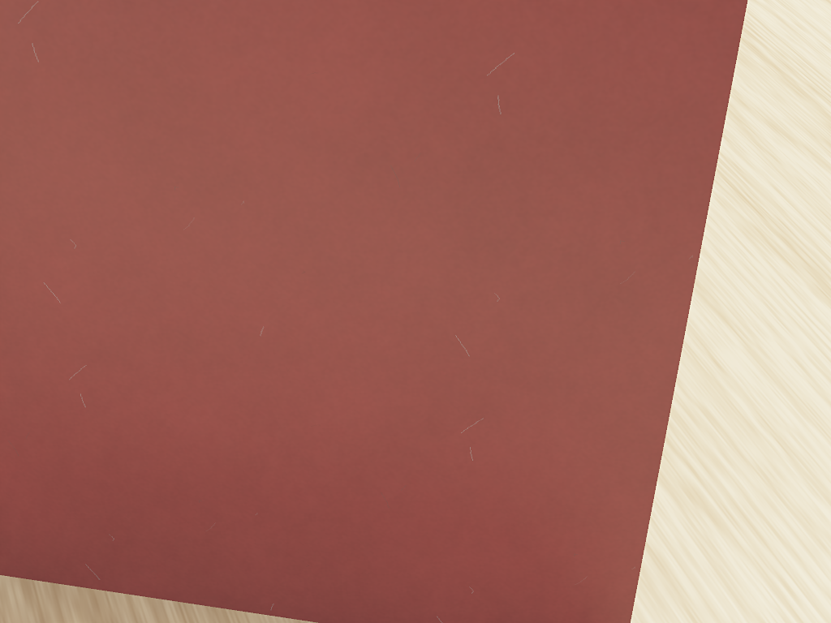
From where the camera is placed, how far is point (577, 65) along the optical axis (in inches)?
8.30

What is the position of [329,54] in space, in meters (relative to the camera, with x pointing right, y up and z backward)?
(-0.012, 0.037, -0.216)

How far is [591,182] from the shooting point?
22.2cm

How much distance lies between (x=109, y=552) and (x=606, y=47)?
145 mm

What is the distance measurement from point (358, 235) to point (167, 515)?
0.255 feet

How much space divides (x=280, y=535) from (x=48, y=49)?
10.3cm

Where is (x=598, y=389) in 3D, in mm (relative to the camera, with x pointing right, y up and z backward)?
(30, -13, -246)

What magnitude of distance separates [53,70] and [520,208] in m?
0.07

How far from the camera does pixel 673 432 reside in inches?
13.38

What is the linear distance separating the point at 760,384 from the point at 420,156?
0.16 meters

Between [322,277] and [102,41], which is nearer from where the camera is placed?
[102,41]

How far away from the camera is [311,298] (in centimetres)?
24.4

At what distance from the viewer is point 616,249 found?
0.23m

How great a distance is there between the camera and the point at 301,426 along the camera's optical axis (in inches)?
10.32

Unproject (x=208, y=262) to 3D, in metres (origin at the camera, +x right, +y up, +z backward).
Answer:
(-0.033, 0.008, -0.243)

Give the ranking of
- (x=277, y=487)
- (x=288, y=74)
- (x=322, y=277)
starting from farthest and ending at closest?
(x=277, y=487), (x=322, y=277), (x=288, y=74)

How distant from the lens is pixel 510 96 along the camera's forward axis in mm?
216

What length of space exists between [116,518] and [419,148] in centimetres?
10.5

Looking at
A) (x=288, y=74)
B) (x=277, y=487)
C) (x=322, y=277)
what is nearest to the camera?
(x=288, y=74)

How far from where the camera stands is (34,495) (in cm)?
28.4

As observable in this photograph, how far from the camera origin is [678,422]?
34.3 cm

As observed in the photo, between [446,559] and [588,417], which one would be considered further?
[446,559]

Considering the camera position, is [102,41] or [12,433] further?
[12,433]
